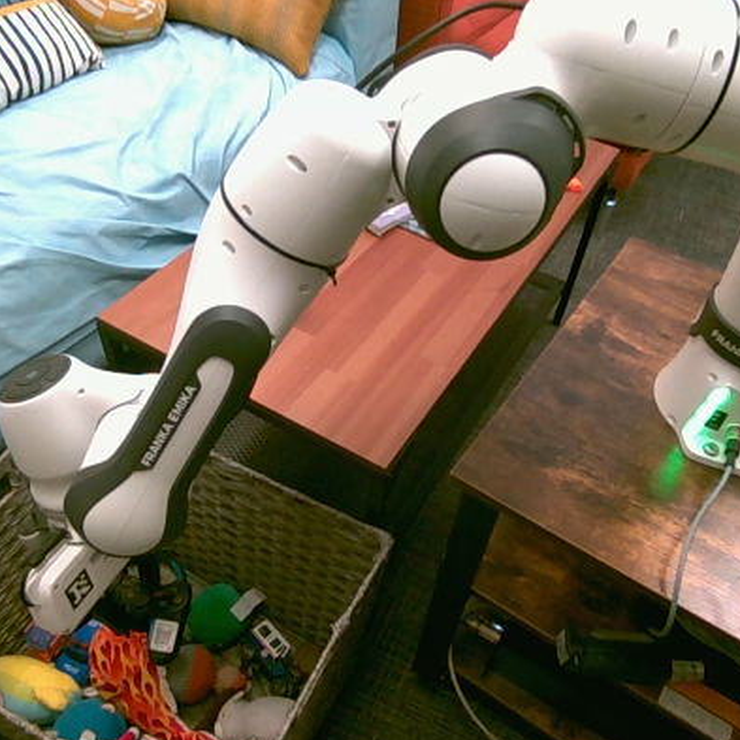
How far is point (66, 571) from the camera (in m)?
0.713
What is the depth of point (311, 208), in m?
0.525
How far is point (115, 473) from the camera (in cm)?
58.3
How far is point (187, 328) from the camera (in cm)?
55.4
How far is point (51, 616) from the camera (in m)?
0.708
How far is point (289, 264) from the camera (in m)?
0.550
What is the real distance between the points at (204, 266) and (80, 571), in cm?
37.0
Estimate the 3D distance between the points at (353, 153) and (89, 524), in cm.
36.0
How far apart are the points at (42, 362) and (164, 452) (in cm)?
18.3
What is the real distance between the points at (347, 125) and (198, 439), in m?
0.262
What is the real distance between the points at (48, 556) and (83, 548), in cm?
3.5
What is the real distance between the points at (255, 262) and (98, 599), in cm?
44.3
